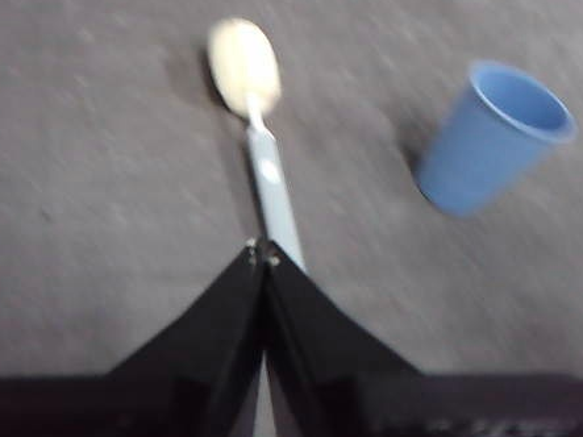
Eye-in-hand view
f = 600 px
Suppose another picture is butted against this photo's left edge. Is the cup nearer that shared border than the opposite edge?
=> no
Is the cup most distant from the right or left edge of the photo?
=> left
